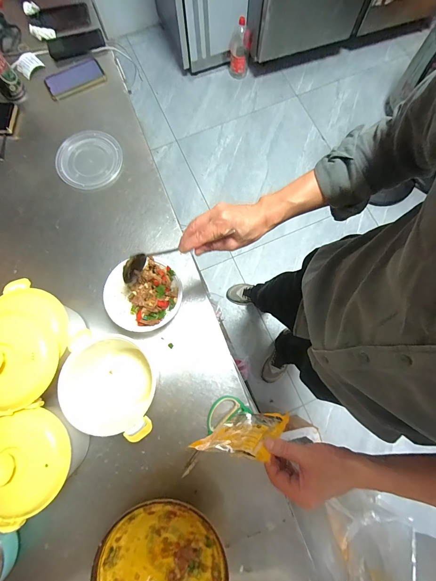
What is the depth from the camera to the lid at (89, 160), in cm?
73.2
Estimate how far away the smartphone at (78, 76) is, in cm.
78.6
